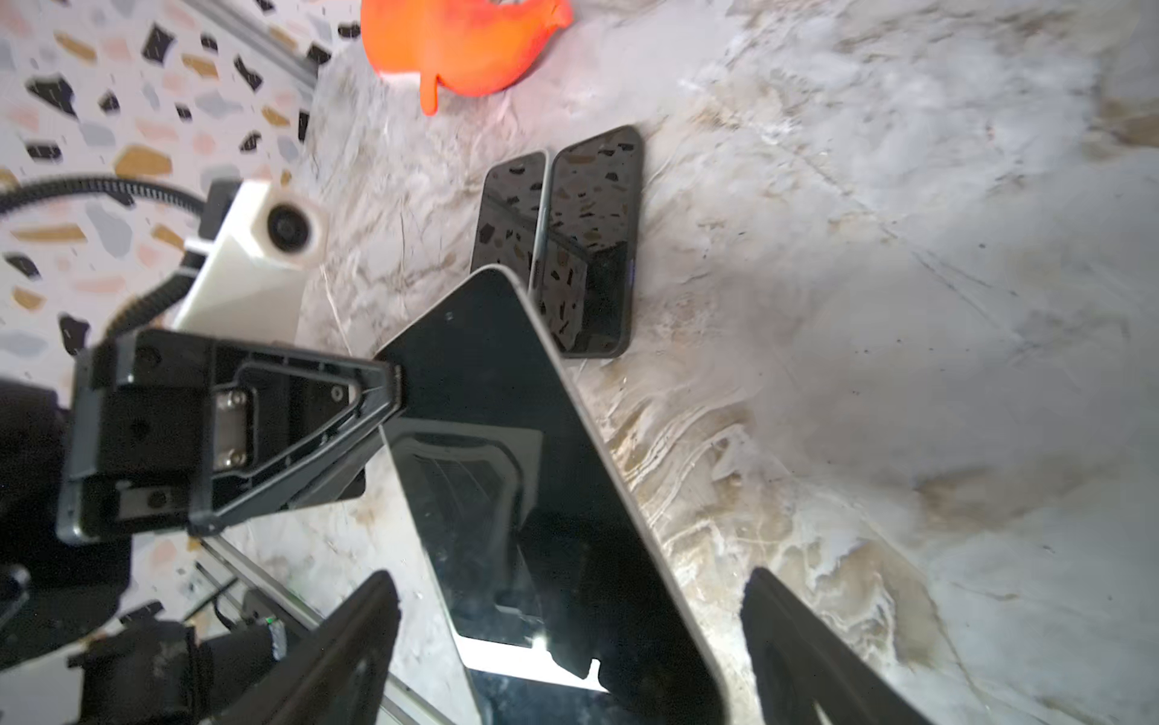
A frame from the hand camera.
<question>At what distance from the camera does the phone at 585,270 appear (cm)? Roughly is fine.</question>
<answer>27 cm</answer>
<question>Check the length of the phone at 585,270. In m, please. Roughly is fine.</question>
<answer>0.15 m</answer>
